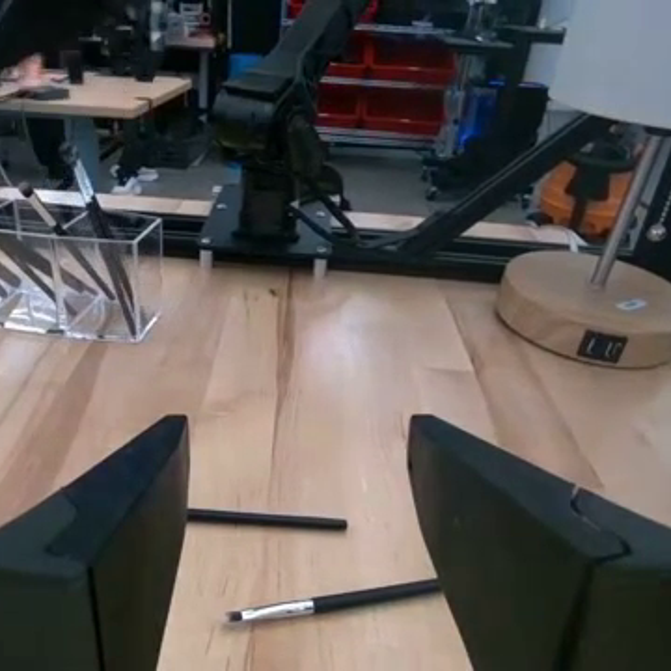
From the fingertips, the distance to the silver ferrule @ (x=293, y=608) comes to 17.2 centimetres.
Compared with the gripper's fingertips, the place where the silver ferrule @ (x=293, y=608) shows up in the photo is lower.
